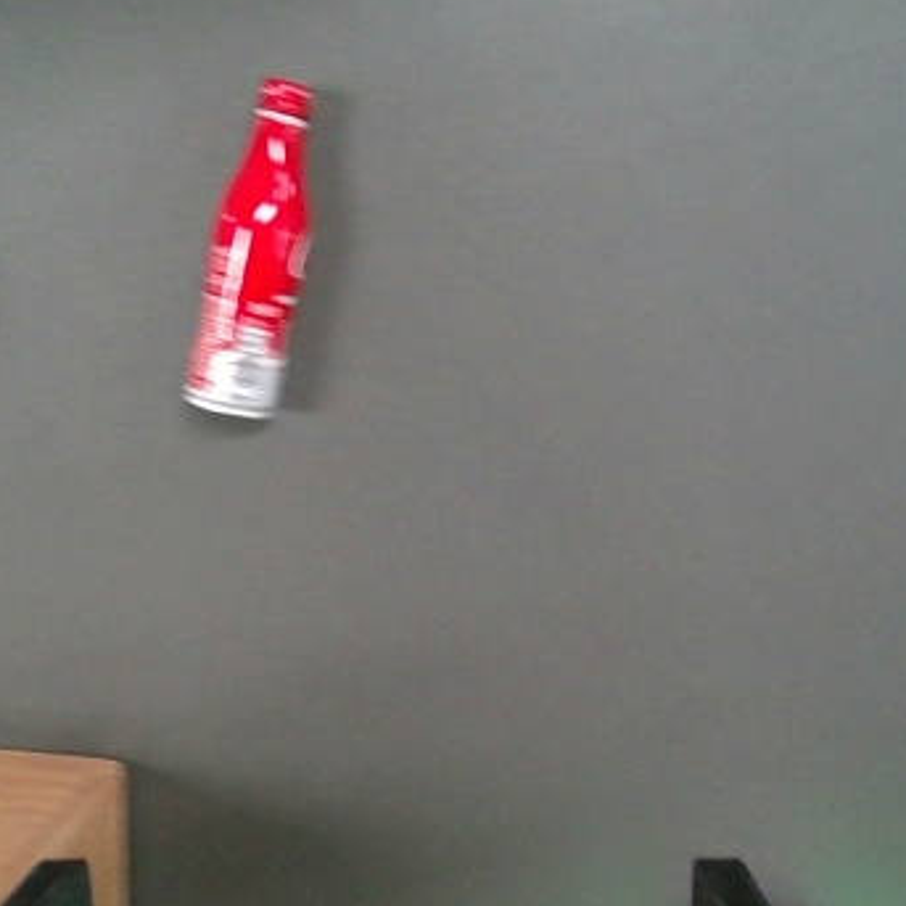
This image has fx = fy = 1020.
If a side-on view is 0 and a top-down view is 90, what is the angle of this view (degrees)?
About 81°.
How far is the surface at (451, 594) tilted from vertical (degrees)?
About 90°.
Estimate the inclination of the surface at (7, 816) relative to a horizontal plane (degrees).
About 90°.
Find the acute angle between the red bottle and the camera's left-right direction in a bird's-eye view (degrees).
About 77°.
